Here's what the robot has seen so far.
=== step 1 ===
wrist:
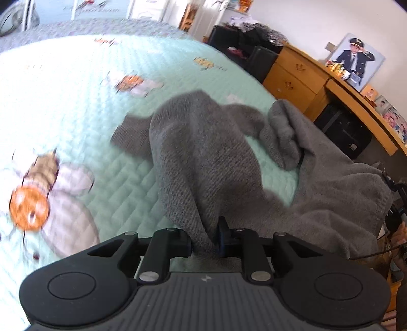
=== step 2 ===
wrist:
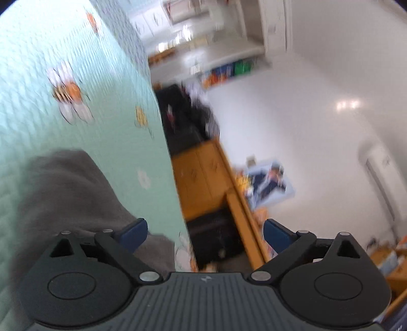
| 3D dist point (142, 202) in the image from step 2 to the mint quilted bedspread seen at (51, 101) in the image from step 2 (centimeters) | 26.9 |
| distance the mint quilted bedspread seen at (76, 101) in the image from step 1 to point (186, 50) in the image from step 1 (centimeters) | 55.5 |
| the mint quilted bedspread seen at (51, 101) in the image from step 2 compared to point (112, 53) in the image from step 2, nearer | mint quilted bedspread seen at (51, 101) in the image from step 2 |
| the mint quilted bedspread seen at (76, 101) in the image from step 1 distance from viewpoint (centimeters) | 27.9 |
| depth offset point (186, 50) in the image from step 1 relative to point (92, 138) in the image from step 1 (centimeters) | 41.0 |
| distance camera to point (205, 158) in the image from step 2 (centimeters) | 133.6 |
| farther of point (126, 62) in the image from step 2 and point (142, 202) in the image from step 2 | point (126, 62) in the image from step 2 |
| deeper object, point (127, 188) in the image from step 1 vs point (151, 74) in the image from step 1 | point (151, 74) in the image from step 1 |
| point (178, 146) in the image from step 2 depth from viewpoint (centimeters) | 134.8 |
